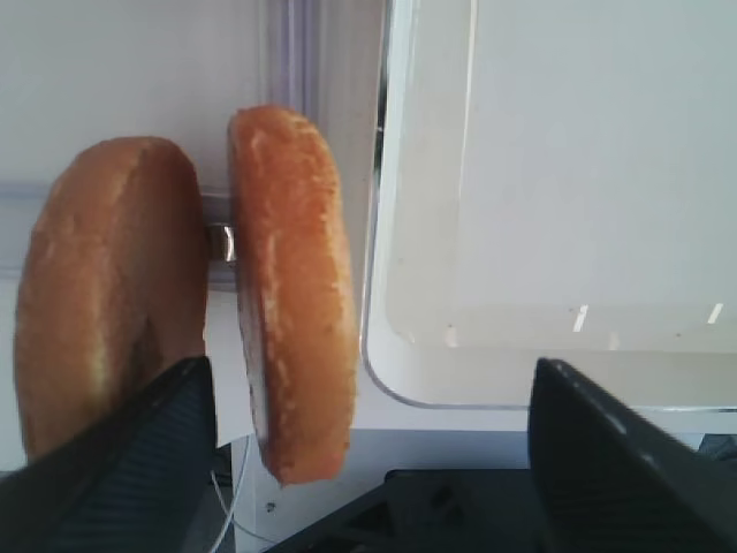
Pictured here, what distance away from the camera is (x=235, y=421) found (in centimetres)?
23.5

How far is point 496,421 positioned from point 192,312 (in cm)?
14.5

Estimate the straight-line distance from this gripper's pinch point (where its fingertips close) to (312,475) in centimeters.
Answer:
2.5

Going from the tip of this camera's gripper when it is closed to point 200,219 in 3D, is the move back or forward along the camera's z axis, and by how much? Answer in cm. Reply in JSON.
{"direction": "forward", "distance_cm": 5.5}

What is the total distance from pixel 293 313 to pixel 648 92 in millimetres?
148

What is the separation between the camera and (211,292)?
20.4 centimetres

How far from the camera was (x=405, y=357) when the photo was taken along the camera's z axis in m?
0.215

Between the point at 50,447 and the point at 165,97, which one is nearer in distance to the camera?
the point at 50,447

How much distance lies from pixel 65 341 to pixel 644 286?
0.651ft

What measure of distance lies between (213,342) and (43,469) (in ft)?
0.464

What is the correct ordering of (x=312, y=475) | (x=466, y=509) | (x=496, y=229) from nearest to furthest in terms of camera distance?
(x=312, y=475) → (x=496, y=229) → (x=466, y=509)

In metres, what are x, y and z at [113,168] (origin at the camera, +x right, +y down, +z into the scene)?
(-0.054, -0.017, 0.119)

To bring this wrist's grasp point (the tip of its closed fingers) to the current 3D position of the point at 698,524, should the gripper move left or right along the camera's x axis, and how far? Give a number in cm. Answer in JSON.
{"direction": "right", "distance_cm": 3.6}

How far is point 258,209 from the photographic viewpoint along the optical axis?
10.9 cm

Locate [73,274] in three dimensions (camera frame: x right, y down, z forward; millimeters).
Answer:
(-54, 4, 104)

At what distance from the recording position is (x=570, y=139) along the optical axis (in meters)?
0.191

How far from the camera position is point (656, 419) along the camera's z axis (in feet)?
0.818

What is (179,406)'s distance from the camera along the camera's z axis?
0.323ft

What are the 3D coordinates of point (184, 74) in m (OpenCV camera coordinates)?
(-0.057, -0.054, 0.174)

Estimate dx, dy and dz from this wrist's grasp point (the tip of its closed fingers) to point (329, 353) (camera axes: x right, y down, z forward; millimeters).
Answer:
(-9, -9, -15)

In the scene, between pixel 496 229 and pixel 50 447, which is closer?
pixel 50 447

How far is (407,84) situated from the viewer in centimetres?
17.8

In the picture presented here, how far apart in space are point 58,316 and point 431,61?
12.7 centimetres

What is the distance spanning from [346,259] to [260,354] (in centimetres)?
2.4

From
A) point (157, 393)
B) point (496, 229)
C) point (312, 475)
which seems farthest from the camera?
point (496, 229)

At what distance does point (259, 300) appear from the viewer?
0.343 ft

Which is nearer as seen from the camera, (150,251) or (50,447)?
(50,447)
